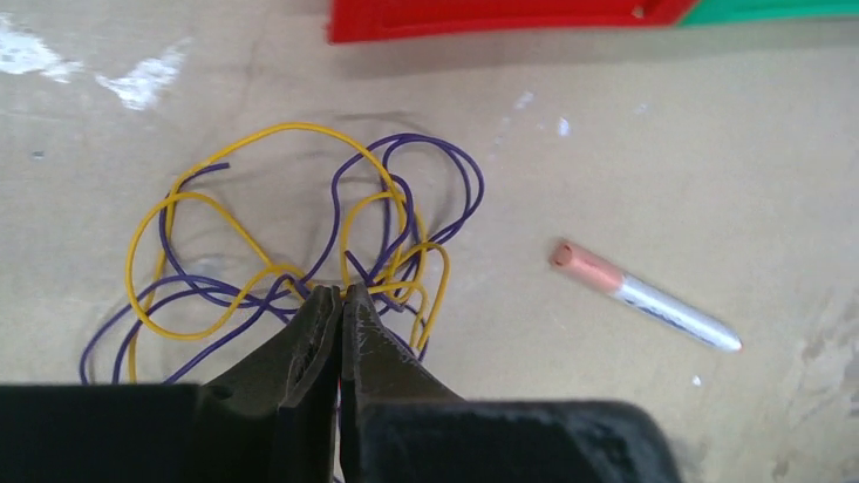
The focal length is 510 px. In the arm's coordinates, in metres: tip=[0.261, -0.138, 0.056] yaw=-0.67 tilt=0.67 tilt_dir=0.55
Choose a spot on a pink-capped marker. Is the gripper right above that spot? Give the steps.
Pink-capped marker: pixel (574, 259)
Where the gripper would land: (317, 253)
Error right in the image ~ 0.108 m
Error up in the image ~ -0.009 m
Image right, in the arm's axes = (cos(yaw), sin(yaw)) = (cos(-0.67), sin(-0.67)) = (0.784, -0.621)
Image up, in the arm's axes = (-sin(yaw), cos(yaw)) = (0.621, 0.784)
Move = error right * image right + error up * image up = 0.108 * (0.784, -0.621) + (-0.009) * (0.621, 0.784) = (0.079, -0.074) m
Goal = tip + move = (0.261, -0.138) + (0.079, -0.074) = (0.340, -0.212) m
Length of the move = sqrt(0.079**2 + (-0.074)**2) = 0.108 m
Lined up (within 0.02 m)? 0.108 >= 0.02, so no
